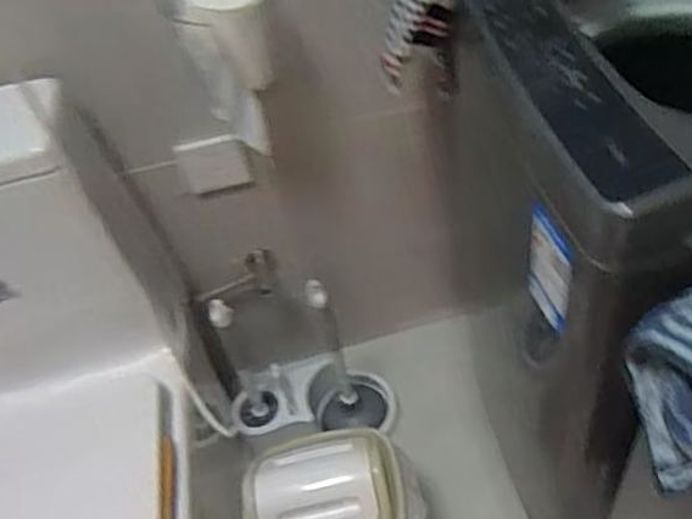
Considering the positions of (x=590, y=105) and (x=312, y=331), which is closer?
(x=590, y=105)

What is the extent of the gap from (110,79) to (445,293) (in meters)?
0.726

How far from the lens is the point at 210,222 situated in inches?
46.27

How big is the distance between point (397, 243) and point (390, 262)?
6.0 centimetres

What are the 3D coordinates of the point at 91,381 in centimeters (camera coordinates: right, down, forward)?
(-35.1, 17.4, 109.6)

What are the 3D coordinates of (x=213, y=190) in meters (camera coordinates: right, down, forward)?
(-0.191, -0.101, 1.134)

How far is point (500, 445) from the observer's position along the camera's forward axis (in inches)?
52.49

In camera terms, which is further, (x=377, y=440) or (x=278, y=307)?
(x=278, y=307)

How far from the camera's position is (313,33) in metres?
0.933

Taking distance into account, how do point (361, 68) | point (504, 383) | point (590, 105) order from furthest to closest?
point (504, 383)
point (361, 68)
point (590, 105)

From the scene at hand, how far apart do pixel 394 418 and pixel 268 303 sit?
1.124 feet

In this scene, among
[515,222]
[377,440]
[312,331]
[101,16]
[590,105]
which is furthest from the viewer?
[312,331]

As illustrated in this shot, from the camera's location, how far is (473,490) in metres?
1.311

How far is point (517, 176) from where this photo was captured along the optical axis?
3.676ft

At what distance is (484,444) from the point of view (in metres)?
1.347

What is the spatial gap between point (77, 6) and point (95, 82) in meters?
0.107

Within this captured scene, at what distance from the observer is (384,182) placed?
1.161m

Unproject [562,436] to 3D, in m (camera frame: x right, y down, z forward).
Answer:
(0.386, 0.318, 1.256)

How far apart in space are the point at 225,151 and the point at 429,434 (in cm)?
66.9

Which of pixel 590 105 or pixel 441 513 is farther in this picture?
pixel 441 513

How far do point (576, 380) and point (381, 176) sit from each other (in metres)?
0.518

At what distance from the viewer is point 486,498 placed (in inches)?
50.86

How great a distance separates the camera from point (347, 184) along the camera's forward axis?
3.825 feet
